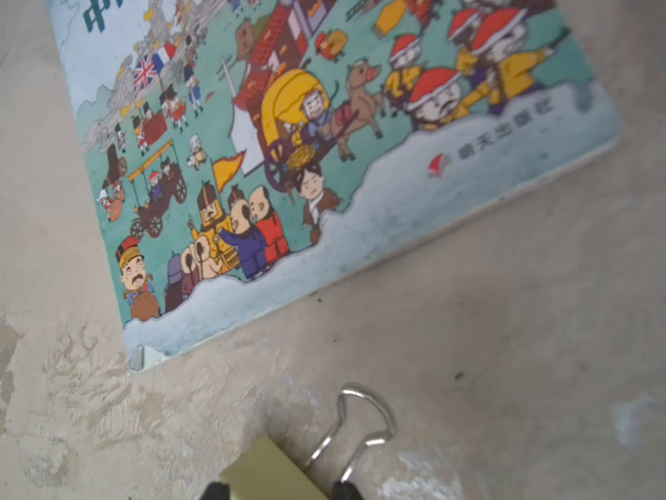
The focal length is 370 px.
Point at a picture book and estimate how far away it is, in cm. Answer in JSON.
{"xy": [307, 114], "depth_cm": 13.2}
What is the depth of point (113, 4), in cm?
18.9
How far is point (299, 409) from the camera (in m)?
0.140
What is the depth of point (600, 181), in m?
0.099
